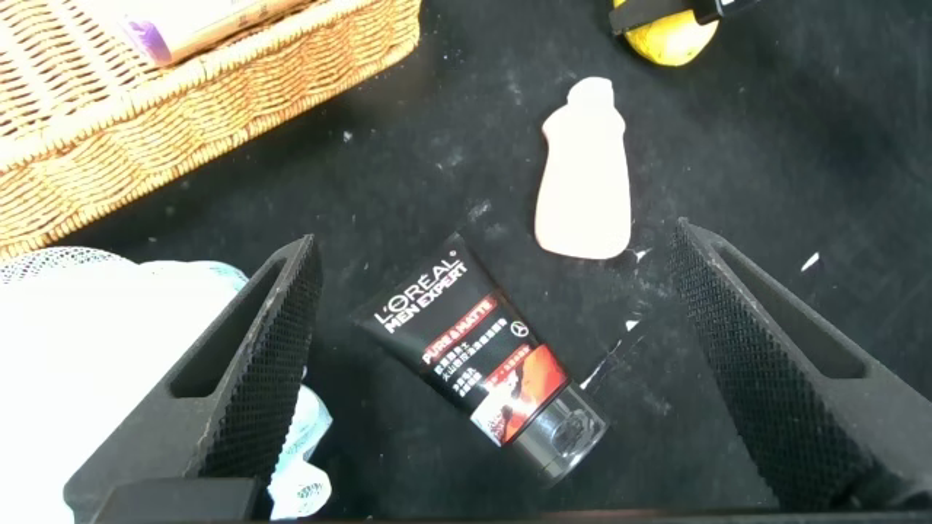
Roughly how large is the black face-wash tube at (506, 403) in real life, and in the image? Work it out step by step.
Real size ≈ 12.2 cm
Edge pixels: (407, 279), (564, 475)
Apparent size = √((564 − 407)² + (475 − 279)²) = 251 px
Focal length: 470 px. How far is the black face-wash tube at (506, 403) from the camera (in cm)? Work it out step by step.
Depth = focal length × real size / apparent size = 470 × 12.2 / 251 = 22.8 cm
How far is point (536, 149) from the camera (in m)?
0.30
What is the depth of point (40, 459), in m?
0.13
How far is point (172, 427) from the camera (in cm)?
6.6
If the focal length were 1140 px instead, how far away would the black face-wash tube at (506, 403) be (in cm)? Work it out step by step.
Depth = focal length × real size / apparent size = 1140 × 12.2 / 251 = 55.4 cm
